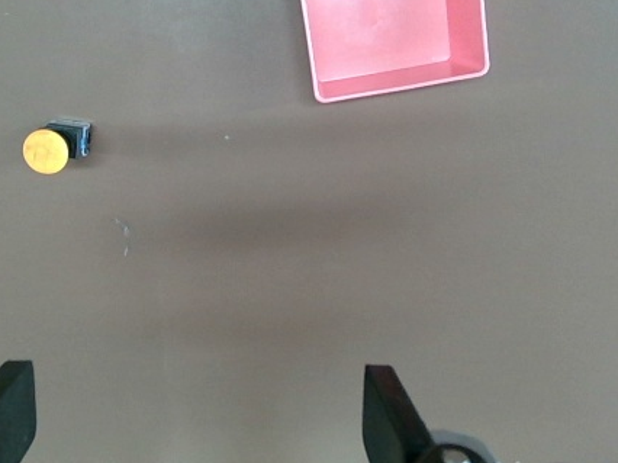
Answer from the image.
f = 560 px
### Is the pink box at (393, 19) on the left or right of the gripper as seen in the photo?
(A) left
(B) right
B

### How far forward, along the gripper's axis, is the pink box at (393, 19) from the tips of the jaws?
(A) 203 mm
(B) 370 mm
B

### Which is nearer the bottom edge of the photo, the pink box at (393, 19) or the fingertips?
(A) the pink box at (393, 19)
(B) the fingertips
B

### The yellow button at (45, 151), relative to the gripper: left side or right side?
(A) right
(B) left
B

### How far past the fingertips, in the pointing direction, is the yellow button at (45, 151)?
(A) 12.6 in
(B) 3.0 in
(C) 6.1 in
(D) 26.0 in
A

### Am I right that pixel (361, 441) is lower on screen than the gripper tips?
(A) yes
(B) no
A

